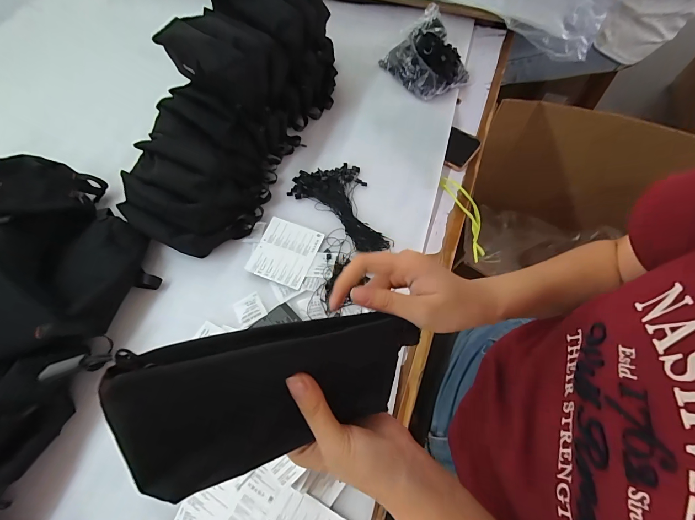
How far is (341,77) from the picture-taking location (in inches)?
25.90

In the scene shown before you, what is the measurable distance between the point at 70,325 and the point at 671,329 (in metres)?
0.560

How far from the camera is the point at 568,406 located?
265 mm

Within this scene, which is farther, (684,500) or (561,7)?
(561,7)

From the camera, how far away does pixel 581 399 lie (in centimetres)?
24.5

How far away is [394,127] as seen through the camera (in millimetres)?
592

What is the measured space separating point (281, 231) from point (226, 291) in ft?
0.399

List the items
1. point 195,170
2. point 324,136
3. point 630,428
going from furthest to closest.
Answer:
point 324,136 > point 195,170 > point 630,428

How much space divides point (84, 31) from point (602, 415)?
4.317 feet

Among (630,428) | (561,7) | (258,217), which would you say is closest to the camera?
(630,428)

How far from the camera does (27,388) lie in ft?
1.160

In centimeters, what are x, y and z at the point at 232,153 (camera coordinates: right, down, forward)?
(-18.1, -16.7, 50.8)

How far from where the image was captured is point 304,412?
0.217 metres

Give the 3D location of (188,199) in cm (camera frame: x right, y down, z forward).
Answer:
(-23.3, -8.9, 47.3)

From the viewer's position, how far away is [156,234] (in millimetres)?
485

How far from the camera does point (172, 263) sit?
490 millimetres

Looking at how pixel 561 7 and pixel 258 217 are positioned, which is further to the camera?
pixel 561 7

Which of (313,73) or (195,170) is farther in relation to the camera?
(313,73)

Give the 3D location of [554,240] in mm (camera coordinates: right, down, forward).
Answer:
(673, -62, 1051)

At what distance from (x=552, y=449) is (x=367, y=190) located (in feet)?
1.338

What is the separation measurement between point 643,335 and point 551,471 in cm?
13.0

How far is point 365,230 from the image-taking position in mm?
498

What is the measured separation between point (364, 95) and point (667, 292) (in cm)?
57.2
